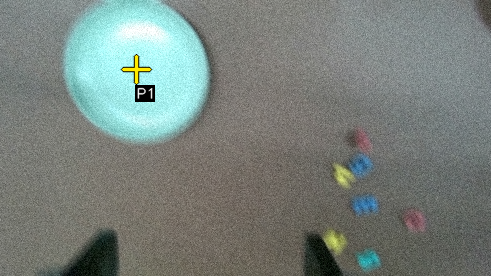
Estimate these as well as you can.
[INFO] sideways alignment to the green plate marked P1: left: 12.9 centimetres
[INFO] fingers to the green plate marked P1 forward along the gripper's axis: 30.7 centimetres
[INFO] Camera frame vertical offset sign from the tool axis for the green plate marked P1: up
